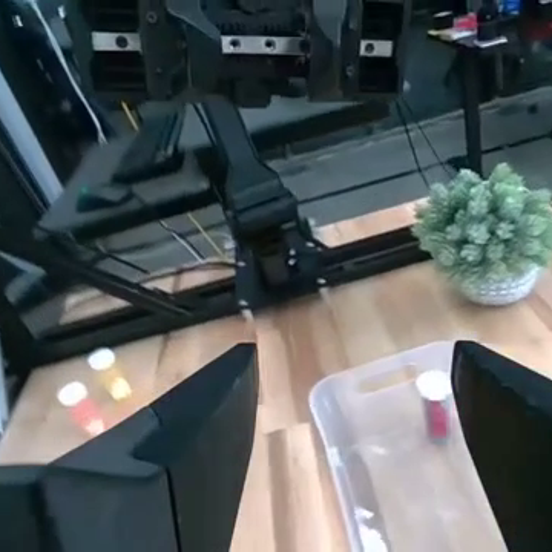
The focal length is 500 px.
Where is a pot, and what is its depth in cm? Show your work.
Pixel: (500, 287)
Endpoints: (467, 298), (535, 282)
Size in the image = √((535 − 467)² + (298 − 282)²) = 70 px
Real size ≈ 7.3 cm
Depth = focal length × real size ÷ size in the image = 500 × 7.3 ÷ 70 = 52.1 cm
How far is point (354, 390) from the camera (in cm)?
50.7
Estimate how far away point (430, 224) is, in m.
0.549
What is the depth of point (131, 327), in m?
0.674
